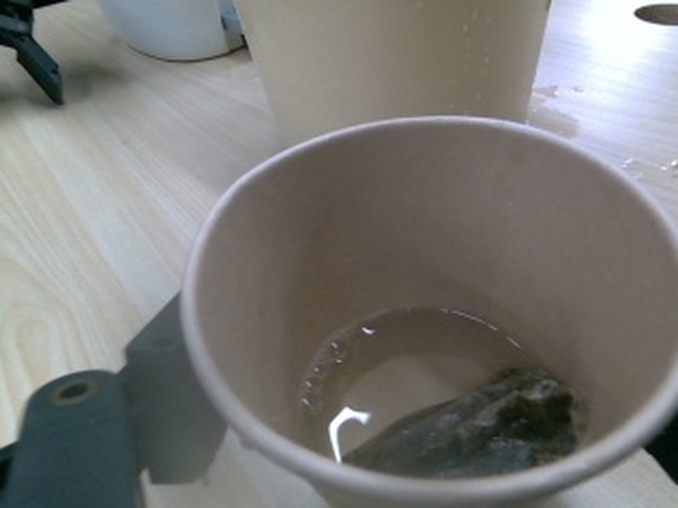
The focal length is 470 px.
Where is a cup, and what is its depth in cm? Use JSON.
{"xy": [361, 58], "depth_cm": 17.4}
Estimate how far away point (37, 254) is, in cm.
20.6
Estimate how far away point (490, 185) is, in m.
0.104
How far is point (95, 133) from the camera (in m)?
0.287
